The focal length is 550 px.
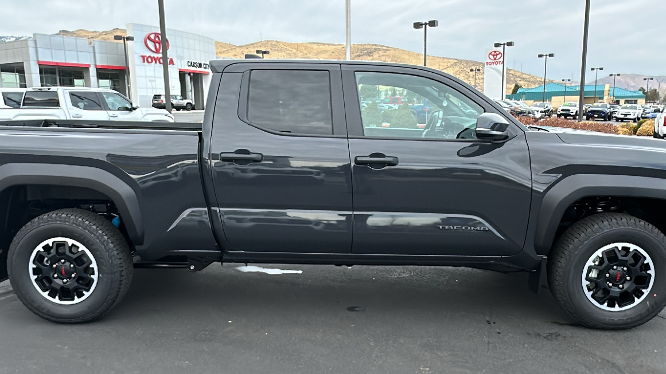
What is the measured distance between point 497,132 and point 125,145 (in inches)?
98.6

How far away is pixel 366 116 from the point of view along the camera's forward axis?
391 cm

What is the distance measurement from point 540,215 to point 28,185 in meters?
3.66

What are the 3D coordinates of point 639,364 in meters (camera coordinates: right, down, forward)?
(1.91, 1.11, 3.41)

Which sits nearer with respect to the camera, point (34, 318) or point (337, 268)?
point (34, 318)

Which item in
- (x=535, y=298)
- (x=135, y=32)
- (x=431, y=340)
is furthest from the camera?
(x=135, y=32)

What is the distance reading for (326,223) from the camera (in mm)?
3850

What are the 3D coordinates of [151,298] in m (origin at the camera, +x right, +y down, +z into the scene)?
(-1.52, 0.93, 4.62)

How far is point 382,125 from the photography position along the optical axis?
3.95 metres

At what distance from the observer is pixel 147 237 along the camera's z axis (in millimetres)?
3940

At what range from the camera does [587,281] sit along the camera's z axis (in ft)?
12.7

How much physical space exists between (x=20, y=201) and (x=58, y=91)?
11948 mm

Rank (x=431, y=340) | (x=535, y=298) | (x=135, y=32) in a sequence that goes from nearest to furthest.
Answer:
(x=431, y=340) → (x=535, y=298) → (x=135, y=32)

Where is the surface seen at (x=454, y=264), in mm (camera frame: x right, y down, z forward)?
(882, 568, 4015)

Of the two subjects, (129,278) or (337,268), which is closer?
(129,278)

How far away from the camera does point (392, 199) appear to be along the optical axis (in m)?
3.80

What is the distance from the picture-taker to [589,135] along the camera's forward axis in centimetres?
408

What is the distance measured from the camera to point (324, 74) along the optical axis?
158 inches

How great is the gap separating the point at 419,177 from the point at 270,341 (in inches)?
59.2

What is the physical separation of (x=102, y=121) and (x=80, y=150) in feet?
4.02

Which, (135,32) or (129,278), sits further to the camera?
(135,32)

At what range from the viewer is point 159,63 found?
51.4m

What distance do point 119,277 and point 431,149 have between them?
238cm
